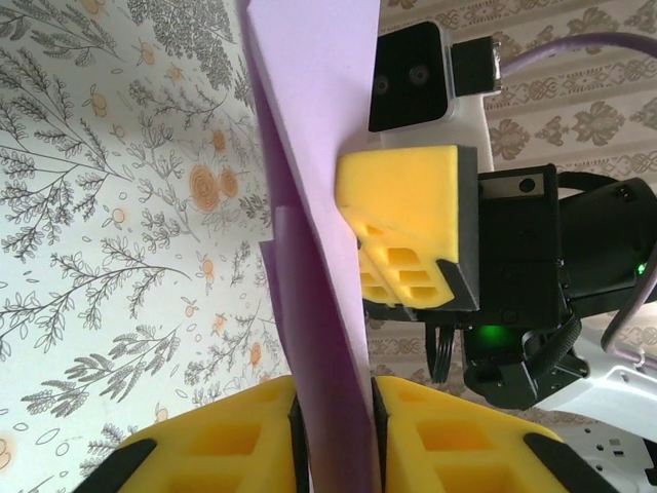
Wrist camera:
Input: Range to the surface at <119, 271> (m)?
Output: Looks like 0.242 metres.
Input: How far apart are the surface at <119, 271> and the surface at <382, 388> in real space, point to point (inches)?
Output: Around 8.4 inches, point to point.
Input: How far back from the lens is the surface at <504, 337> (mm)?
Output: It's 248 millimetres away.
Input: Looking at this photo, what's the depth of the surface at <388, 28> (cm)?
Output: 66.9 centimetres from the camera.
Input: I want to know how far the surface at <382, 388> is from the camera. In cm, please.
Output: I'd say 8.2 centimetres.
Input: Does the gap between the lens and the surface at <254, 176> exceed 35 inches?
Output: Nope.
